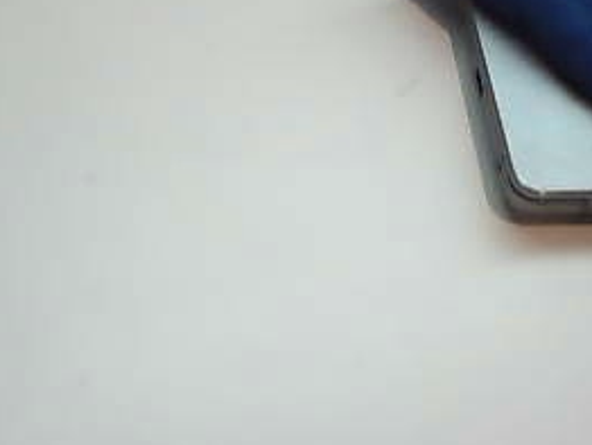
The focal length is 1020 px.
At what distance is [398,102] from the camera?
1.373 feet

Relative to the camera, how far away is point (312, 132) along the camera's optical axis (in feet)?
1.337

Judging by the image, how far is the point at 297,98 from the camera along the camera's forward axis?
418 mm

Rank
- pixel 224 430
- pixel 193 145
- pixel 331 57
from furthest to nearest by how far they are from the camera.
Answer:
pixel 331 57 → pixel 193 145 → pixel 224 430

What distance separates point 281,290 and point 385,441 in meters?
0.064

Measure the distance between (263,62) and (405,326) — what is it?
0.135 metres

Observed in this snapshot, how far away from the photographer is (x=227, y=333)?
1.163 ft

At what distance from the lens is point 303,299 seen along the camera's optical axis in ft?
1.193

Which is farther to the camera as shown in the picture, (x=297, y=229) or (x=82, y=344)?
(x=297, y=229)

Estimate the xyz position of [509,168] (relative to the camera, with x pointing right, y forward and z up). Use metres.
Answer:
(0.079, 0.378, 0.020)

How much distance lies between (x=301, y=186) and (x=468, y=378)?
0.313 ft

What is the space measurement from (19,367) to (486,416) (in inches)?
6.03

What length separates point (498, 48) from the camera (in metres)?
0.410

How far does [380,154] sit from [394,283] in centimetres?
5.8

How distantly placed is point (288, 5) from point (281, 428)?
0.197 m

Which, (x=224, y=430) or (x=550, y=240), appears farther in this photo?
(x=550, y=240)

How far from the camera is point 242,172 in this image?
39.4 centimetres

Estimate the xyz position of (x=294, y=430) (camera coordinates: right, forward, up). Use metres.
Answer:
(0.000, 0.335, -0.066)

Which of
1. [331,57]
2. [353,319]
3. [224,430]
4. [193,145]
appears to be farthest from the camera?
[331,57]

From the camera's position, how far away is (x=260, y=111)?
0.413 metres

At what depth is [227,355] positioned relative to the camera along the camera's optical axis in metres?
0.349

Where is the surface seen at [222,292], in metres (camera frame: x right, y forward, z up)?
(-0.026, 0.363, -0.024)

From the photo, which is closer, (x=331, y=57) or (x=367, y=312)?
(x=367, y=312)
